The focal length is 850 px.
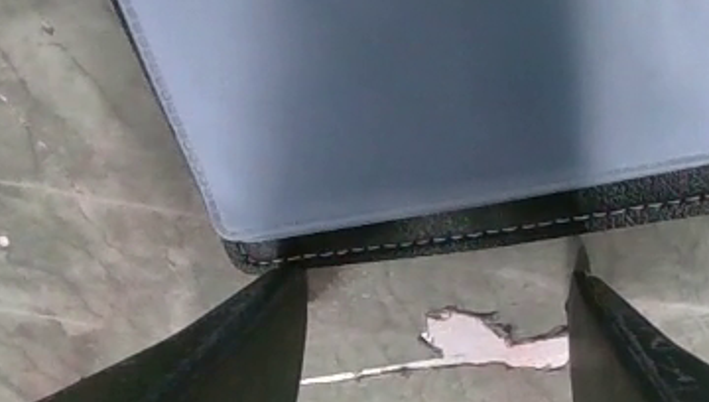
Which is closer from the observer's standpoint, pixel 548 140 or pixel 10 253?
pixel 548 140

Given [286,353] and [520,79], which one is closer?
[520,79]

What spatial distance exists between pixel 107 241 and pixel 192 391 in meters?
0.073

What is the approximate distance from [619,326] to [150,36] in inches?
3.00

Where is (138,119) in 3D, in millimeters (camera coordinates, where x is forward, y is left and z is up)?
(146, 35, 14)

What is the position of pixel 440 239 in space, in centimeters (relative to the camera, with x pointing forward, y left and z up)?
(14.5, -1.5, -0.7)

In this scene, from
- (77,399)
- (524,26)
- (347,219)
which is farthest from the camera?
(347,219)

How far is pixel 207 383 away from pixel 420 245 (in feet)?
0.190

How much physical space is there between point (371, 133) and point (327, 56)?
0.042ft

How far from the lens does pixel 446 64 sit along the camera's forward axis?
0.385 ft

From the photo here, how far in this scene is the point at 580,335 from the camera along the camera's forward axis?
0.131m

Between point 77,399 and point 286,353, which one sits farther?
point 286,353

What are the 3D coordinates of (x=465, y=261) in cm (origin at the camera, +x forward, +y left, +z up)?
(14.9, -2.0, -1.1)

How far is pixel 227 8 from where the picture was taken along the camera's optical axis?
12.0cm

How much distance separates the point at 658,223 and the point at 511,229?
0.025m

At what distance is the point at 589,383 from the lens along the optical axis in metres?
0.121

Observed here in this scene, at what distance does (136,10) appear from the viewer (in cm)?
12.3

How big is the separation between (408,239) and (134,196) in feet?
0.159

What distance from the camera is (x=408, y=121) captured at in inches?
4.83

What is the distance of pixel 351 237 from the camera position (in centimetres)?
14.6

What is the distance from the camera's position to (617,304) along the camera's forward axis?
12.0cm

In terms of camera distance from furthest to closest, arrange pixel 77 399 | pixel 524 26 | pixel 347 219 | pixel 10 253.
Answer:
pixel 10 253, pixel 347 219, pixel 524 26, pixel 77 399

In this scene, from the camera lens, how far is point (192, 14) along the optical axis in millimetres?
121
